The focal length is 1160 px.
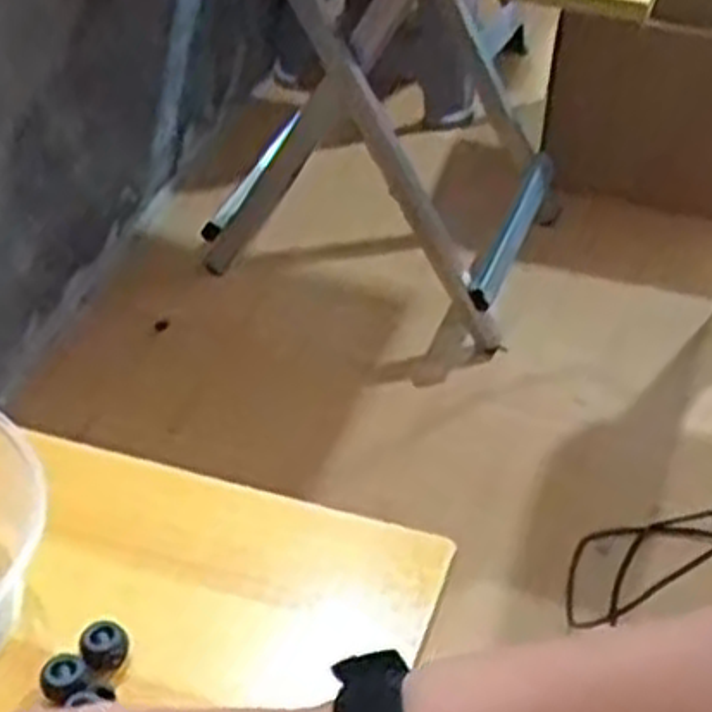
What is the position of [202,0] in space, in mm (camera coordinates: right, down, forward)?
(-205, -474, 1606)

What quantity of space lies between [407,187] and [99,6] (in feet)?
1.387

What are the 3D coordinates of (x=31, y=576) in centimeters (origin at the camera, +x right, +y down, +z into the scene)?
(-12.9, 8.8, 45.9)

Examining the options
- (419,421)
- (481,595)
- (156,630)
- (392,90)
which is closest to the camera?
(156,630)

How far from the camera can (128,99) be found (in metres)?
1.481

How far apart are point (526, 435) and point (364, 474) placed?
201 mm

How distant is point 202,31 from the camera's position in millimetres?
1631

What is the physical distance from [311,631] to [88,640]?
0.083 metres

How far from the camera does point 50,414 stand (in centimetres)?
141.3

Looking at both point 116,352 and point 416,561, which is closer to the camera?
point 416,561

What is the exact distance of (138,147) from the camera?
1508 mm

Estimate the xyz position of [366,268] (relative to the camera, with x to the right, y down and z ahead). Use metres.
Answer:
(0.012, -0.099, 1.349)

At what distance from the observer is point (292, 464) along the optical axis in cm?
135.6

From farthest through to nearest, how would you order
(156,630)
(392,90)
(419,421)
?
(392,90), (419,421), (156,630)

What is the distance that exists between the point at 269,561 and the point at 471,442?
83.6cm

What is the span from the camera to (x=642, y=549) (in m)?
1.076

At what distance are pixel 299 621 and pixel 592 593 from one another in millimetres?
694

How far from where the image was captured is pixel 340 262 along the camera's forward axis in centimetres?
136.2

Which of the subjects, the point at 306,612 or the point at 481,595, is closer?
the point at 306,612

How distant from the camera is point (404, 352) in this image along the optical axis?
131.0cm

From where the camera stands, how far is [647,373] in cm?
147.1

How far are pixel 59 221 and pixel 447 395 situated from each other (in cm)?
49.0

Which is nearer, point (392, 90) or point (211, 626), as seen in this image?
point (211, 626)
